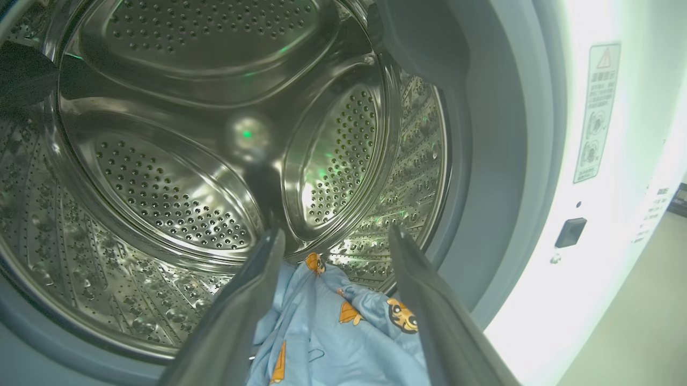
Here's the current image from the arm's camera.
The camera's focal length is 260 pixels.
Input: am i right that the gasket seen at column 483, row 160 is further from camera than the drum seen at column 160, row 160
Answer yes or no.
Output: No.
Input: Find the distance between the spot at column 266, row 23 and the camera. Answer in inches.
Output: 15.3 in.
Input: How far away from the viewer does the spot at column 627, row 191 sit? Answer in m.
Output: 0.168 m.
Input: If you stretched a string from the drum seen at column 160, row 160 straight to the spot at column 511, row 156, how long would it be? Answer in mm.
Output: 466 mm.
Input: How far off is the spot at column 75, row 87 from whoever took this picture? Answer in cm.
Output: 32.7 cm.
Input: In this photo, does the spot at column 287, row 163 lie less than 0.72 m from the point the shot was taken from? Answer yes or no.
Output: Yes.
